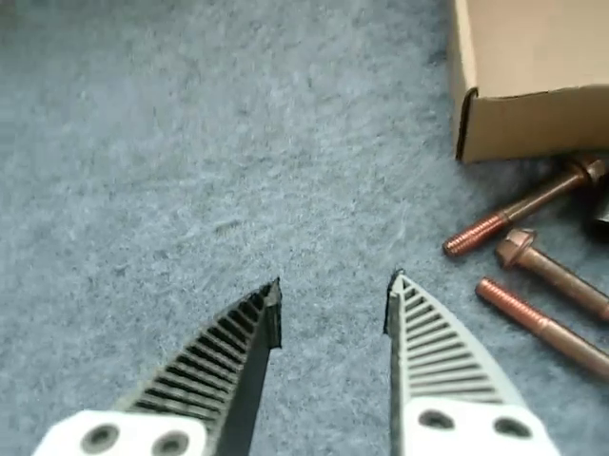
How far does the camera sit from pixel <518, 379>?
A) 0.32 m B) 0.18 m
B) 0.18 m
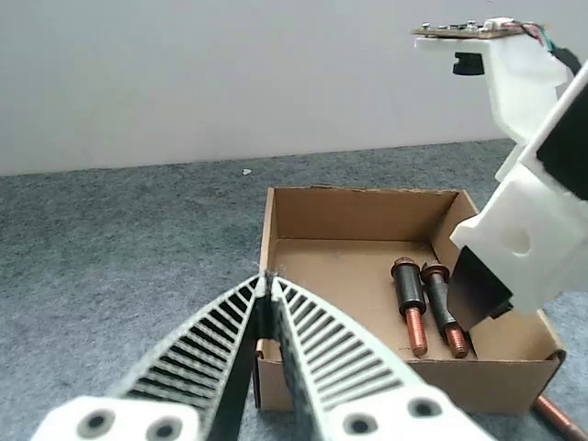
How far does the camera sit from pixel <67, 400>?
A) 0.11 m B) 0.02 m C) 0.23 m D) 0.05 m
C) 0.23 m
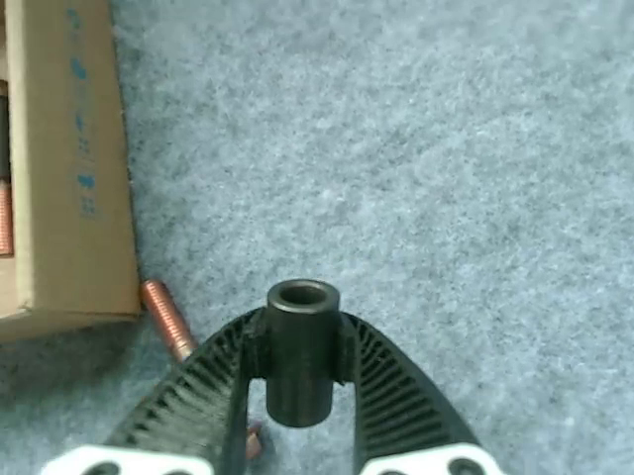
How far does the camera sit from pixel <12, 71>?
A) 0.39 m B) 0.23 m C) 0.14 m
C) 0.14 m
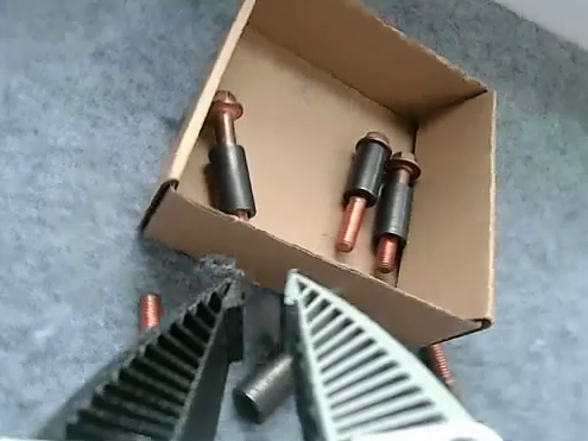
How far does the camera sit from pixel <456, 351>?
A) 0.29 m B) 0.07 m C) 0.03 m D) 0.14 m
A) 0.29 m
